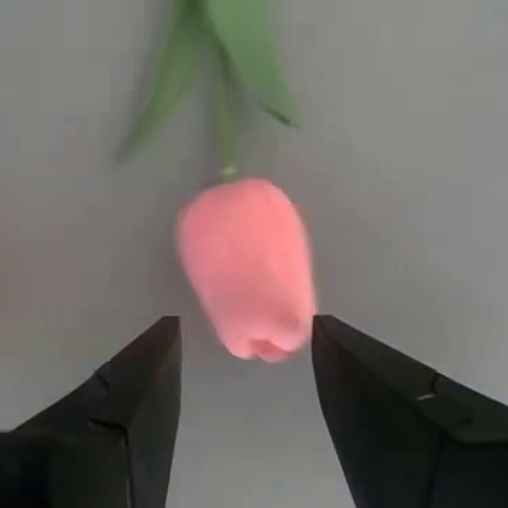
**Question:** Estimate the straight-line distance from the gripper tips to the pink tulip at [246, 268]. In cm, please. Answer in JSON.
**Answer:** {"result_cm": 1.5}

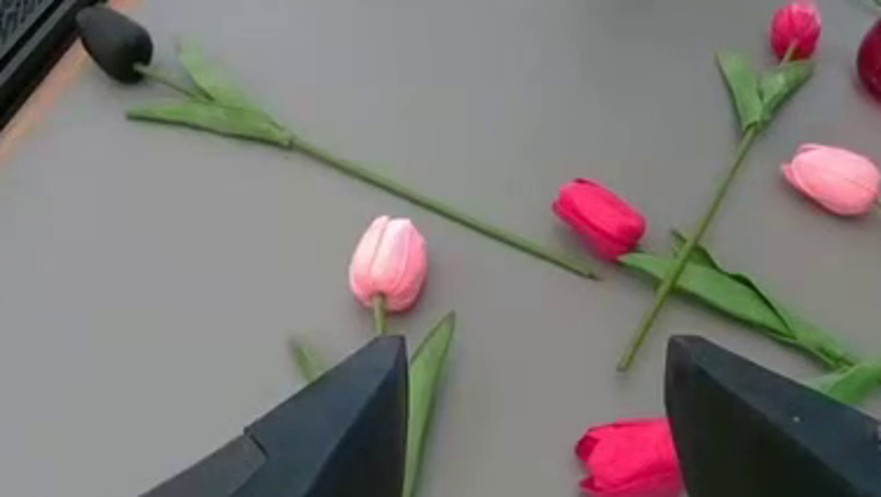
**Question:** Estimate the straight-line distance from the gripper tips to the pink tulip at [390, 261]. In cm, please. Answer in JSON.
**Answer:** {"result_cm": 23.5}

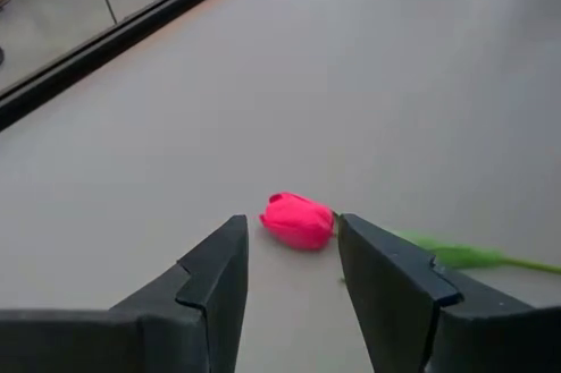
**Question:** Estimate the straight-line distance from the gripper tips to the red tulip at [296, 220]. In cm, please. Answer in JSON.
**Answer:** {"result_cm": 12.1}

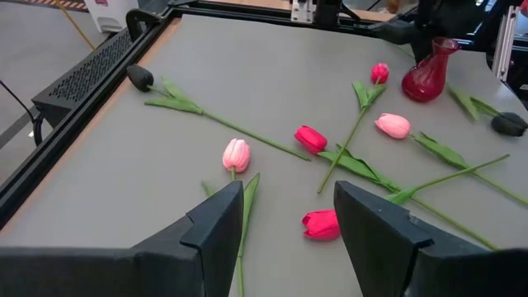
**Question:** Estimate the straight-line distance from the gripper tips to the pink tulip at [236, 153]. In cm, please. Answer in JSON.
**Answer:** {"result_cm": 23.6}

